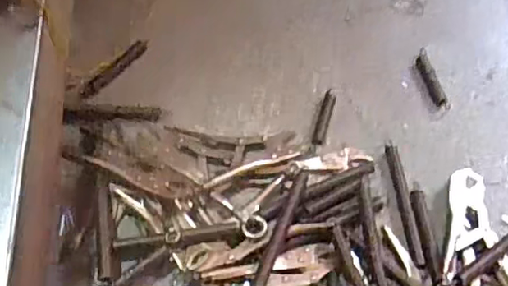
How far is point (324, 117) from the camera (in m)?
0.98
